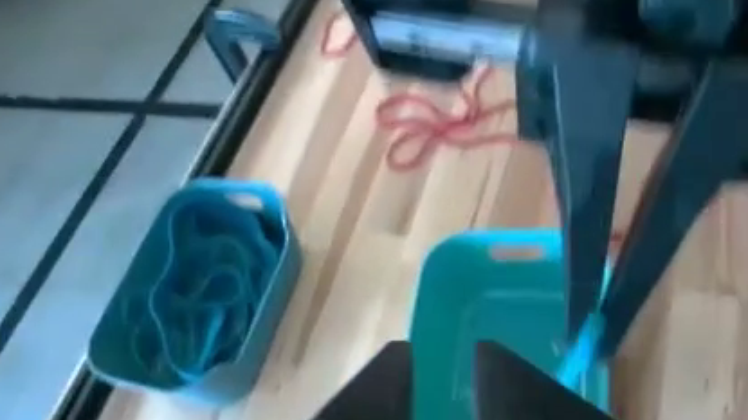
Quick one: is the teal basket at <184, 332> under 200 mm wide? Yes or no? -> yes
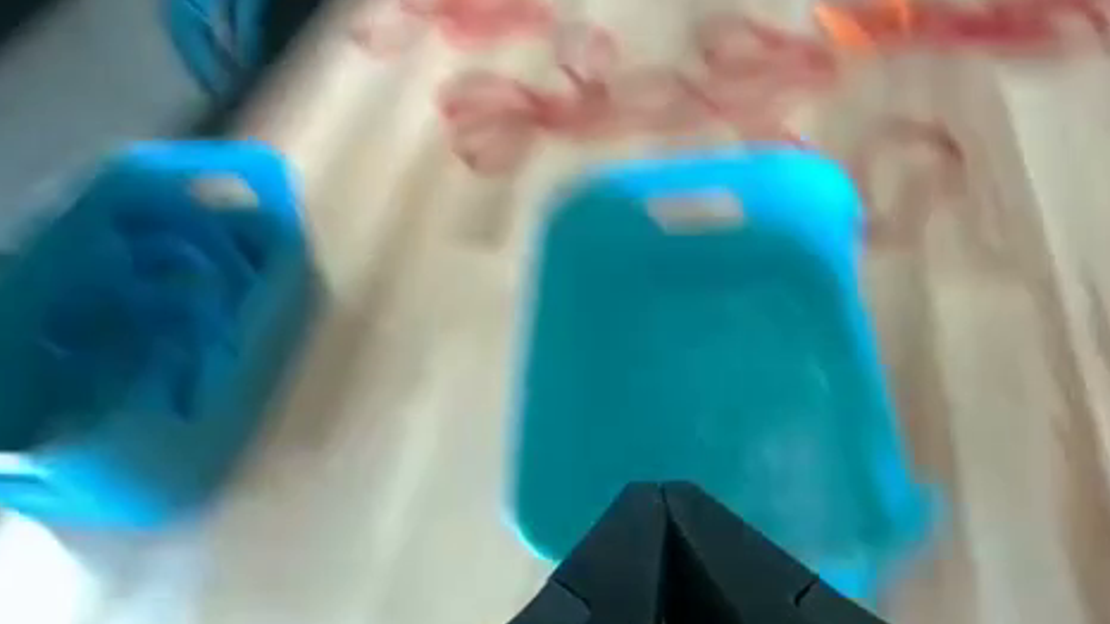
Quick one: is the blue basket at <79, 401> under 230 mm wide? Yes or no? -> yes
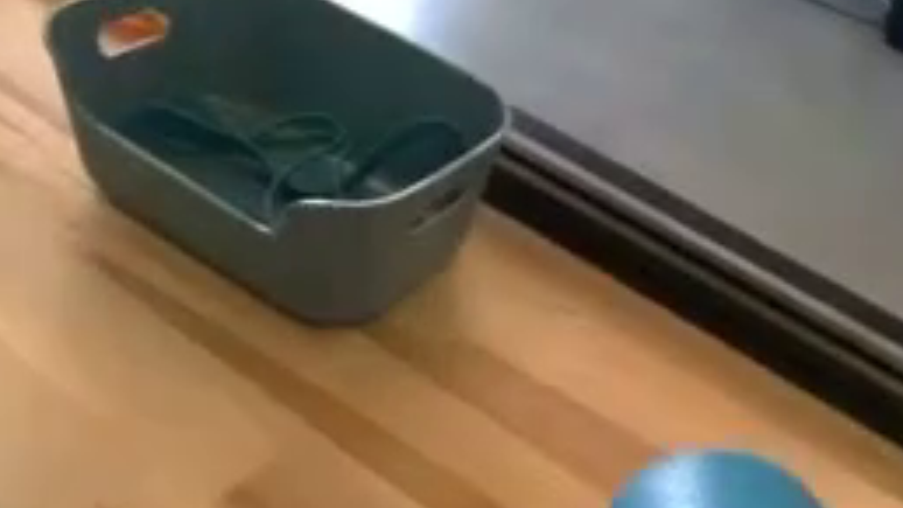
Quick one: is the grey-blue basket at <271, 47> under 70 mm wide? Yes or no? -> no
